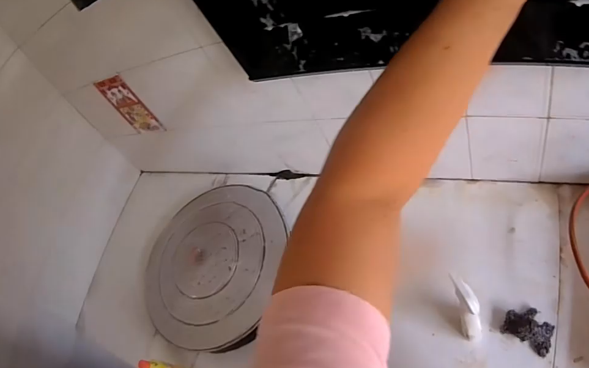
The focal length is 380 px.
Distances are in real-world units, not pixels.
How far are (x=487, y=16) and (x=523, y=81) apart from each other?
1.884 feet

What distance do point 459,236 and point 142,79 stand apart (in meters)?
1.06

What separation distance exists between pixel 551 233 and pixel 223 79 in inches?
39.01

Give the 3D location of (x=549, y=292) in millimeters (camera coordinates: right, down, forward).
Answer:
(609, 268, 735)

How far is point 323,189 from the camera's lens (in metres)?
0.25

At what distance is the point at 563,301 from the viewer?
0.70 meters

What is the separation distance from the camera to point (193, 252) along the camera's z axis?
109.5 centimetres

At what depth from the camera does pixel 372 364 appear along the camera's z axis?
0.612 ft

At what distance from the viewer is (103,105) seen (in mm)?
1296

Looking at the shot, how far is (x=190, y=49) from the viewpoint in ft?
3.03

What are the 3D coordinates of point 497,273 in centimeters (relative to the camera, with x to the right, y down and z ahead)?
(50.1, 22.5, 82.4)

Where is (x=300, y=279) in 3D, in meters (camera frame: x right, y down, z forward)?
(0.003, 0.060, 0.234)

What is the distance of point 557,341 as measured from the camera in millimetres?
660

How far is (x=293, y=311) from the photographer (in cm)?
20.0

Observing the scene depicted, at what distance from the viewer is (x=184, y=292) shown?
42.44 inches
